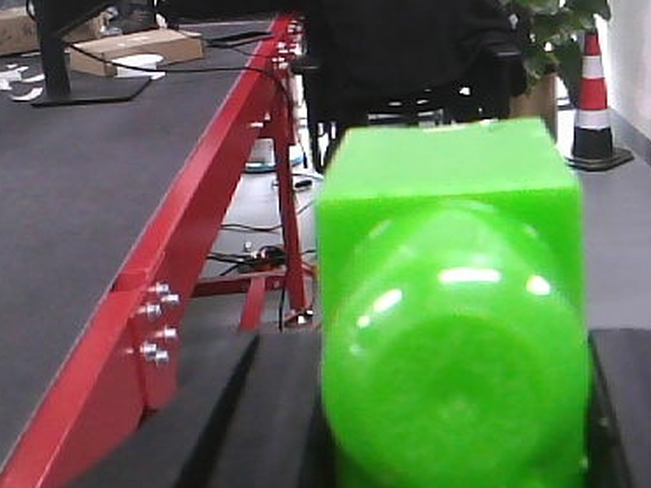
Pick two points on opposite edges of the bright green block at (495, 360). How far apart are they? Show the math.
Actual span ~ 2.9 cm
Opposite edges: (321, 365), (590, 358)
Span in pixels = sqrt((590 - 321)**2 + (365 - 358)**2) = 269 px
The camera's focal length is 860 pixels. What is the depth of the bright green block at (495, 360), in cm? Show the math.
Distance = focal length * actual span / span in pixels = 860 * 2.9 / 269 = 9.3 cm
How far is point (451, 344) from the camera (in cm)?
8.8
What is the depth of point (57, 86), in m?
1.644
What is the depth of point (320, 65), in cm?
247.9
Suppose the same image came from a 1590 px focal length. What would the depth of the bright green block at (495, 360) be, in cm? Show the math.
Distance = focal length * actual span / span in pixels = 1590 * 2.9 / 269 = 17.1 cm
